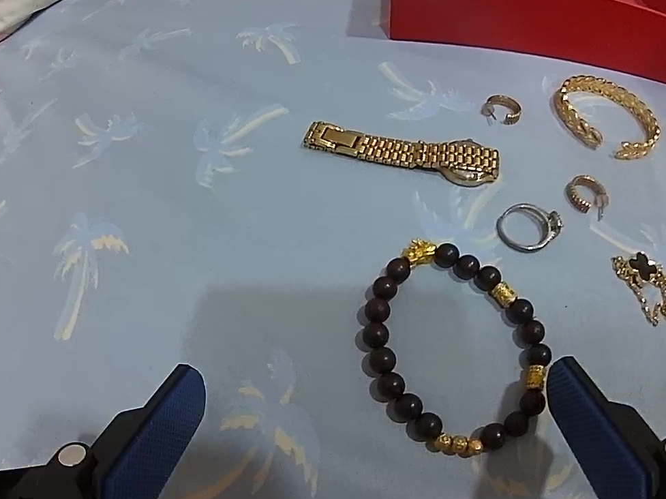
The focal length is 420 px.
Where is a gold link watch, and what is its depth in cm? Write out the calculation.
Position in the image: (464, 162)
Edge pixels: (311, 124), (498, 170)
Size in the image = sqrt((498 - 311)^2 + (170 - 124)^2) = 193 px
Actual size: about 8.0 cm
Distance = focal length * actual size / size in the image = 420 * 8.0 / 193 = 17.4 cm
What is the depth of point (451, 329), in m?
0.13
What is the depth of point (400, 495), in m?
0.10
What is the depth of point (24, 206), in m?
0.16
